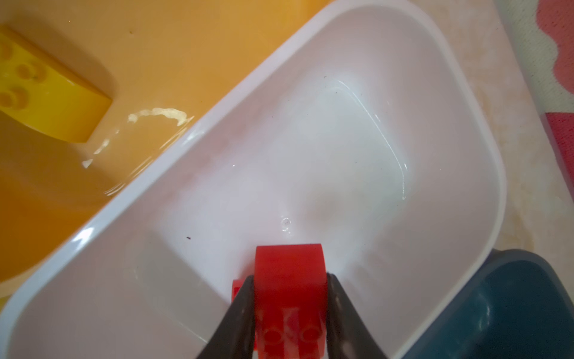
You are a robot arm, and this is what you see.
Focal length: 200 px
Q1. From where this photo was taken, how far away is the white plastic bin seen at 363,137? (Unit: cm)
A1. 17 cm.

